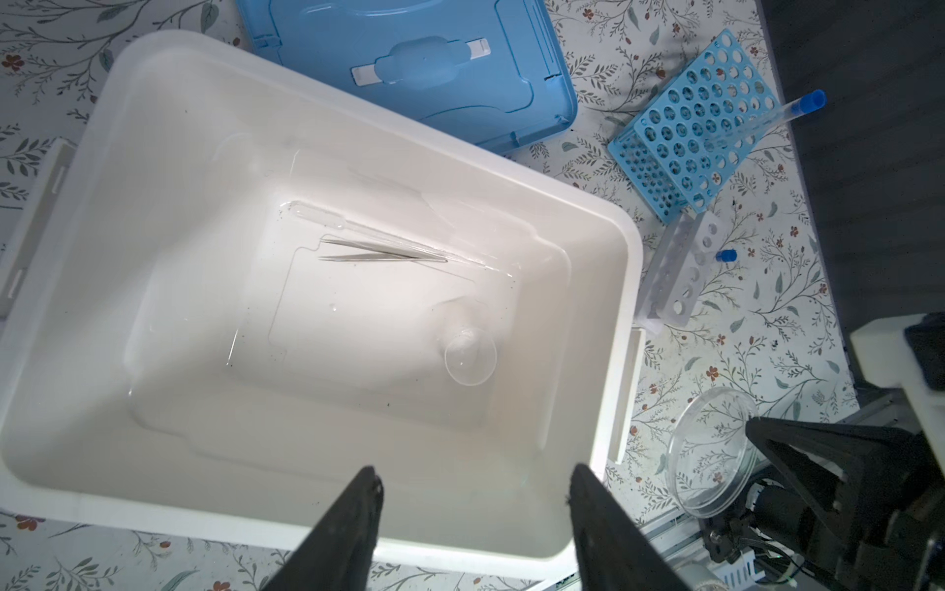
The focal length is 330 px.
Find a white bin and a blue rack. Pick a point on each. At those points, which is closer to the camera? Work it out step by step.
White bin: at (218, 368), depth ≈ 31.6 cm
Blue rack: at (677, 165), depth ≈ 39.8 cm
Compare the depths: 31.6 < 39.8
Closer to the camera: white bin
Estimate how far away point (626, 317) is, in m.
0.233
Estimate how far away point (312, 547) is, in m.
0.066
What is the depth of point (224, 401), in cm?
28.6
